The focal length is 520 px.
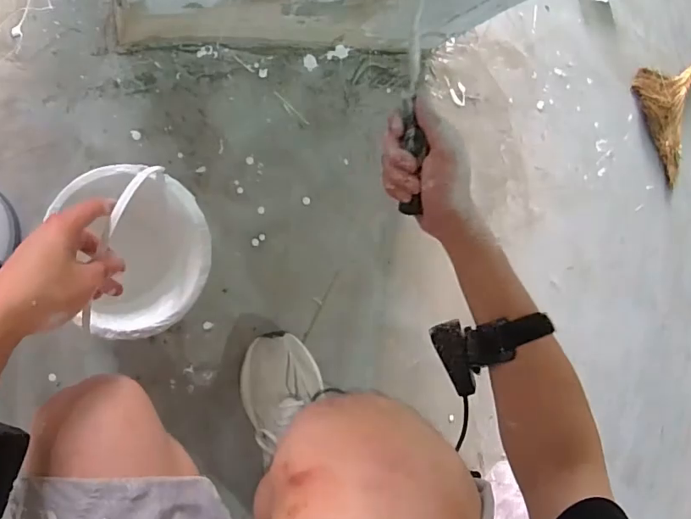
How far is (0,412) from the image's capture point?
0.523 metres

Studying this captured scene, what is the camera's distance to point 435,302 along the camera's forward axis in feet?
2.641

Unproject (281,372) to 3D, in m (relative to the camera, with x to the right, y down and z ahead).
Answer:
(-0.081, 0.144, 0.653)

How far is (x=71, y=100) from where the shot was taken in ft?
1.927

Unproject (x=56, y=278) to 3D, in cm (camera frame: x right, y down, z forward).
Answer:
(-19.2, 0.9, 30.9)

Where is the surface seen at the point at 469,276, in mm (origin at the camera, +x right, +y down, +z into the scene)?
(111, 13, 458)

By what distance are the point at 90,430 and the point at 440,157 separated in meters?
0.355

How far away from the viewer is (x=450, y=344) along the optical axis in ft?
1.558

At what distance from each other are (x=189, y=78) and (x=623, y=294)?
1.021 metres

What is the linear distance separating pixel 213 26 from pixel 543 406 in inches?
22.97

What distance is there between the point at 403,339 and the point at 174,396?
0.348 m

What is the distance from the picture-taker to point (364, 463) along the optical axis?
22.1 cm

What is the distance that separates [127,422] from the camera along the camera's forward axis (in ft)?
1.141

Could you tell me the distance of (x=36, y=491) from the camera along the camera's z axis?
0.304 metres

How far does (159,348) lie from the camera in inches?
25.27

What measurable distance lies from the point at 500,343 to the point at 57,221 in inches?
14.24

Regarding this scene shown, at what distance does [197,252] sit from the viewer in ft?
1.745
